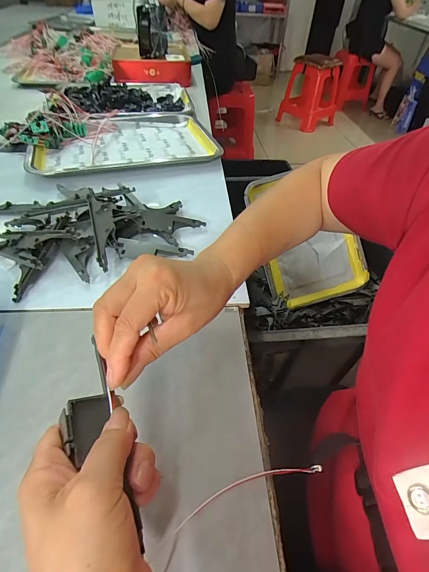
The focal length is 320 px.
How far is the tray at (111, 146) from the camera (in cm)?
64.5
